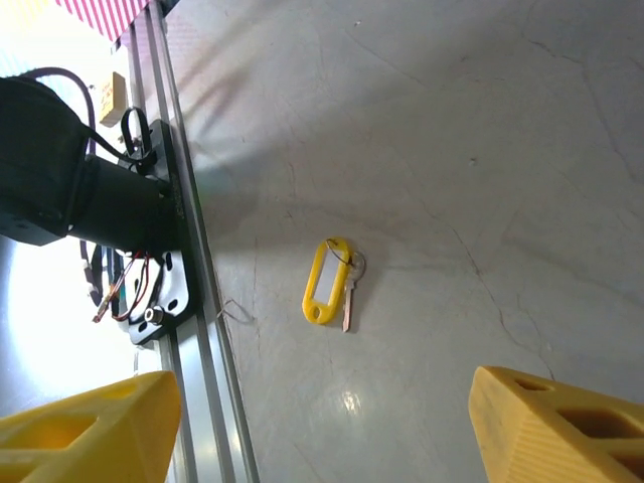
Q: If the arm was aimed at the aluminium rail located at (x=209, y=347) but stopped at the keys located at (x=348, y=294), on which side of its target did it miss, left or right?
A: Right
Q: If the yellow tag located at (x=326, y=281) and the aluminium rail located at (x=209, y=347) traded places in a tray, with the yellow tag located at (x=326, y=281) moving to where the aluminium rail located at (x=209, y=347) is, which way in the image would the yellow tag located at (x=326, y=281) move, left or right?
A: Left
